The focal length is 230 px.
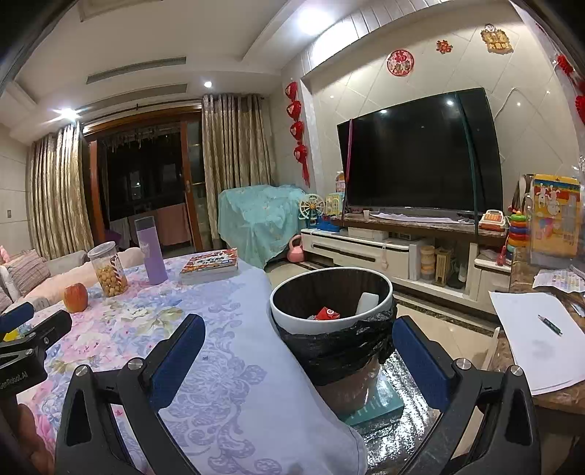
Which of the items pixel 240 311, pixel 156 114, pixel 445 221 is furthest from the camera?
pixel 156 114

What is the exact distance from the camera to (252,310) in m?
0.355

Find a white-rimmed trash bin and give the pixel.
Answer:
(382, 292)

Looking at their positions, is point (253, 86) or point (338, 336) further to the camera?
point (253, 86)

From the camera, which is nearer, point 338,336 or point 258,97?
point 338,336

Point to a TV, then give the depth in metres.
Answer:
(421, 154), 1.108 metres

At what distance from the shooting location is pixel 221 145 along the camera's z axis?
252.8 cm

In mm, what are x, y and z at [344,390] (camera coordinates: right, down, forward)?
(69, 202, 277)

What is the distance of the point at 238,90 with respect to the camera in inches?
94.03

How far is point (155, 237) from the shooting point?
549 millimetres

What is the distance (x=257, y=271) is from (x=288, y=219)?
5.184 ft

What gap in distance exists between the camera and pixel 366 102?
59.15 inches

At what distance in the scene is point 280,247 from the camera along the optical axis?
2.090 m

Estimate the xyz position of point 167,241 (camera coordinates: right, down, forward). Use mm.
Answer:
(-2285, -165, 3494)

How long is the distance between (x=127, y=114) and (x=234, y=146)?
161.3cm

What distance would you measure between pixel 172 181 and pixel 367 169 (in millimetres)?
3133

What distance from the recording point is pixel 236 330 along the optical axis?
306 mm

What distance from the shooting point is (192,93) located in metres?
2.100

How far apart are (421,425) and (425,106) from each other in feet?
4.801
